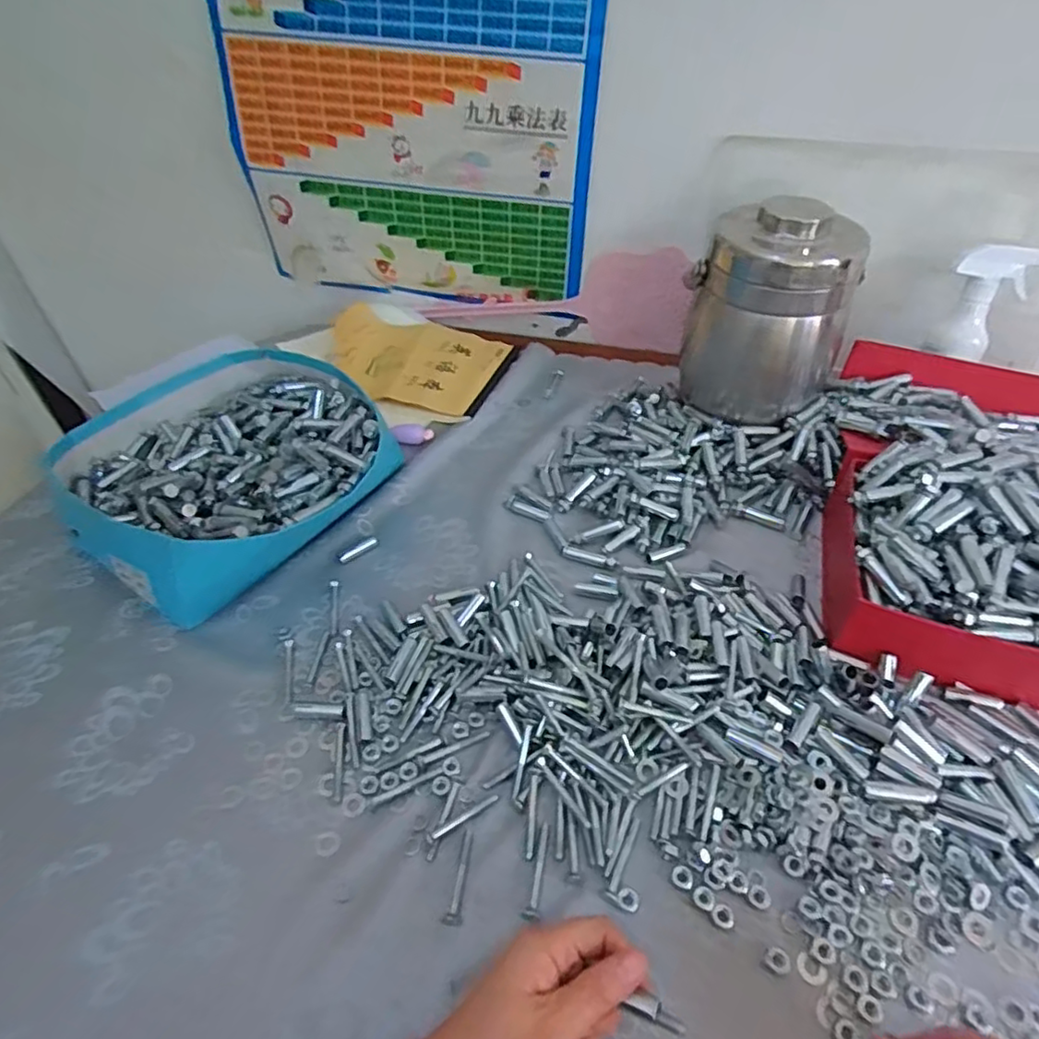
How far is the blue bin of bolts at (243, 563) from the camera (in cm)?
63.0
